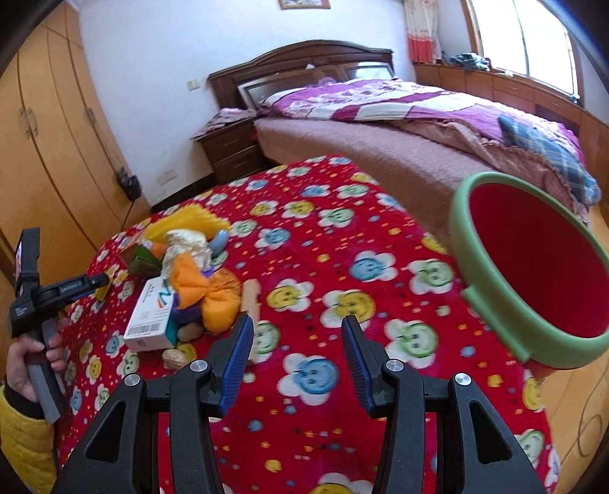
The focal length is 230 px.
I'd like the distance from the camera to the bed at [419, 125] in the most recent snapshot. 66.4 cm
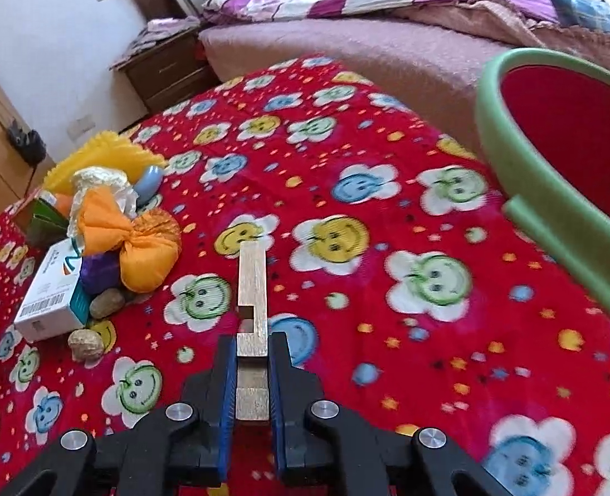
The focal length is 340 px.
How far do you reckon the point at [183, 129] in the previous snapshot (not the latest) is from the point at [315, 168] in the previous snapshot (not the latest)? 180.3 cm
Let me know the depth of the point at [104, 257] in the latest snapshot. 17.5 cm
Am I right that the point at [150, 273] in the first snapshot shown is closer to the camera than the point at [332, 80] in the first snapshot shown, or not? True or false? True
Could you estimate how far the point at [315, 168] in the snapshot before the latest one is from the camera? 37.1 cm
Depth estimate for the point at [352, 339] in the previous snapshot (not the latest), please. 9.5 cm
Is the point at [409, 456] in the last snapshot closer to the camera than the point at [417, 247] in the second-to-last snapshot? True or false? True
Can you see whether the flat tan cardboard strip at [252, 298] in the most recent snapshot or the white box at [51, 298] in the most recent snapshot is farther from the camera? The white box
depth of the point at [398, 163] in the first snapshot 61.0 cm
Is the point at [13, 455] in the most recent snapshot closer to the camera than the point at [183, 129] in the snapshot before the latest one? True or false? True
